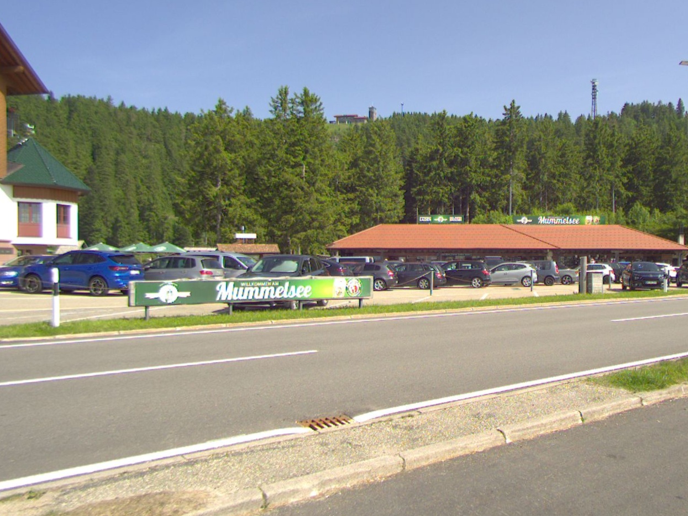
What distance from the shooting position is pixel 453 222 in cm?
6394

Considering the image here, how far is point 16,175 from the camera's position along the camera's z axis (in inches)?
1457

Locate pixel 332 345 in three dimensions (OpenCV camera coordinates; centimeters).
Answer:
(-16, 133, 875)

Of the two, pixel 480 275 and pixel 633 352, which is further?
pixel 480 275

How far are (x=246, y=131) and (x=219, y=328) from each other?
59543 millimetres

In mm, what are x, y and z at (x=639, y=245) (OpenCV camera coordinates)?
(32879, -1415, 56969)

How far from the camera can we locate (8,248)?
123ft

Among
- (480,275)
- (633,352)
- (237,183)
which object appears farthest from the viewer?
(237,183)

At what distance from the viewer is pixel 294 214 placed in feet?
197

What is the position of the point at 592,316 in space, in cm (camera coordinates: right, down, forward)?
(589, 135, 1228)

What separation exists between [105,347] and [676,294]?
19.3 meters

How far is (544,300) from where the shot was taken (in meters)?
16.8

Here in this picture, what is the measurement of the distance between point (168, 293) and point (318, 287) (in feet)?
11.8

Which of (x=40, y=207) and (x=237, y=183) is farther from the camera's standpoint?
(x=237, y=183)

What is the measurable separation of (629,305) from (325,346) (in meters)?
10.9

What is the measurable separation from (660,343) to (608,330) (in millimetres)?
1670

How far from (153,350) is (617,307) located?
12.1 meters

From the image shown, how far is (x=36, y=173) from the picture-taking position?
3773 cm

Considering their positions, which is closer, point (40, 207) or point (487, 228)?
point (40, 207)

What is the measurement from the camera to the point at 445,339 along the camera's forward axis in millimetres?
9112

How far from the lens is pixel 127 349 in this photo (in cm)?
863

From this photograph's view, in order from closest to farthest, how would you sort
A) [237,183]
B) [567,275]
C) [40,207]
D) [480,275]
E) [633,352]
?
[633,352] < [480,275] < [567,275] < [40,207] < [237,183]

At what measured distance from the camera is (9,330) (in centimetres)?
1039
